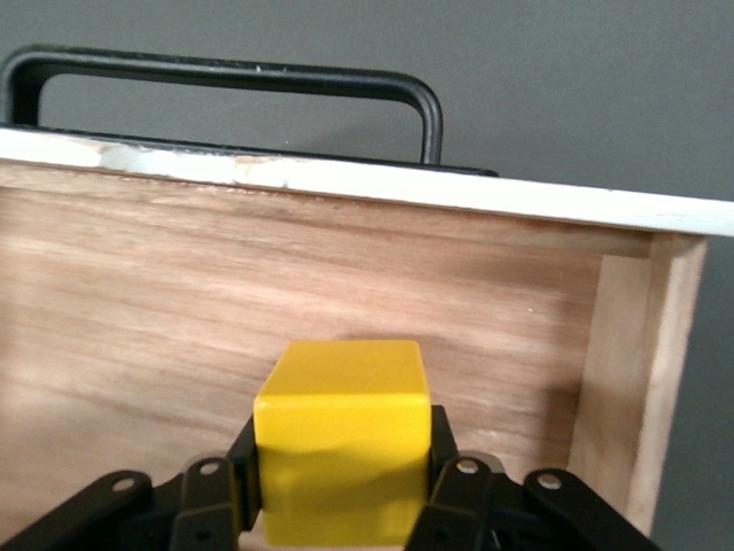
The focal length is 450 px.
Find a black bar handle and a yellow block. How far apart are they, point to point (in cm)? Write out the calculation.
Black bar handle: pixel (31, 66), depth ≈ 16.3 cm
Yellow block: pixel (342, 406), depth ≈ 12.2 cm
Offset in the image plane ≈ 16.4 cm
Depth offset = 16.3 - 12.2 = 4.1 cm
Total distance = sqrt(offset in the image plane^2 + depth offset^2) = sqrt(16.4^2 + 4.1^2) = 16.9 cm
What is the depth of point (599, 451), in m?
0.176
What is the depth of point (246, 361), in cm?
20.8
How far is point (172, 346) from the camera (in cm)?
21.0
